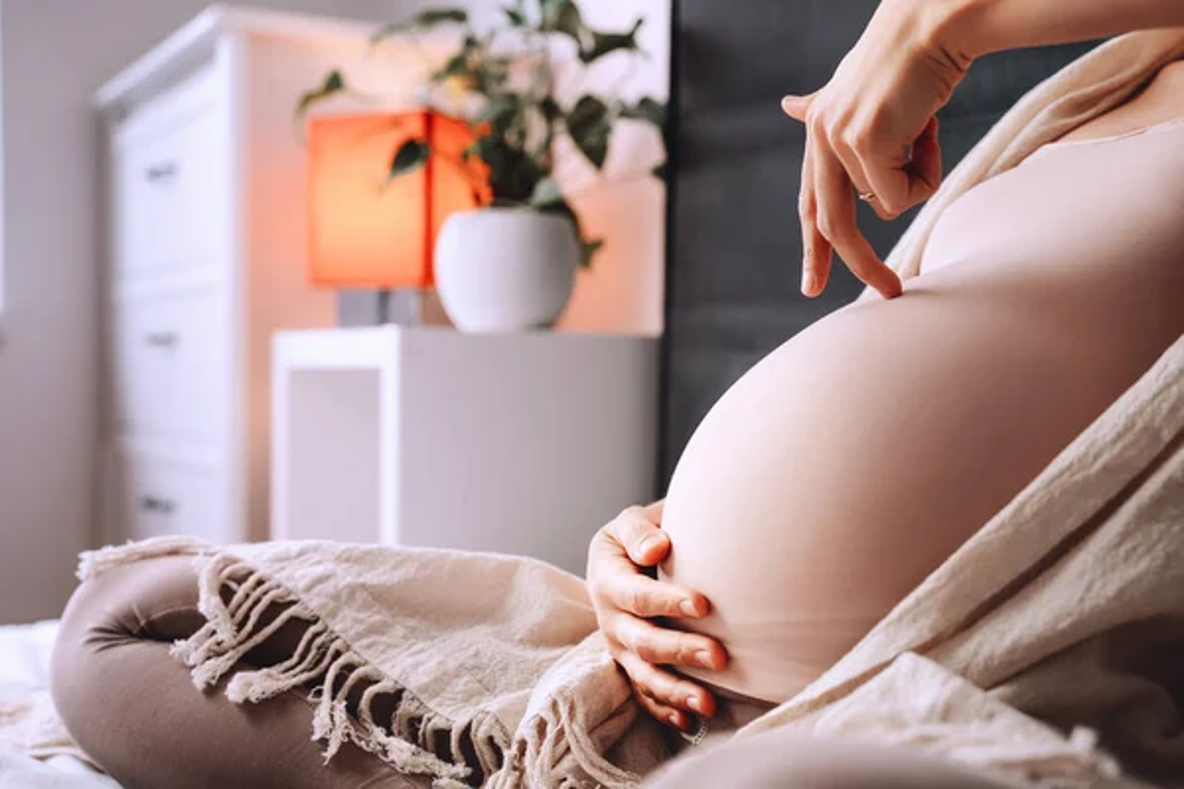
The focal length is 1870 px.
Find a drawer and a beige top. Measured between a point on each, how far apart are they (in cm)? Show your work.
Drawer: pixel (170, 186), depth: about 251.4 cm
Beige top: pixel (928, 403), depth: about 116.6 cm
Gap across the image: about 82.7 cm
Depth gap = 251.4 - 116.6 = 134.8 cm
Distance = sqrt(gap across the image^2 + depth gap^2) = sqrt(82.7^2 + 134.8^2) = 158.1 cm
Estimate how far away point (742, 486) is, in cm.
119.7
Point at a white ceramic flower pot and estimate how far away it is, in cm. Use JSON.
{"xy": [506, 269], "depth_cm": 209.1}
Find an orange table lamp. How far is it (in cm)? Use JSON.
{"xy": [379, 202], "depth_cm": 220.1}
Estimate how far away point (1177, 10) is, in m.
1.12
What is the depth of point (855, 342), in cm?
120.3
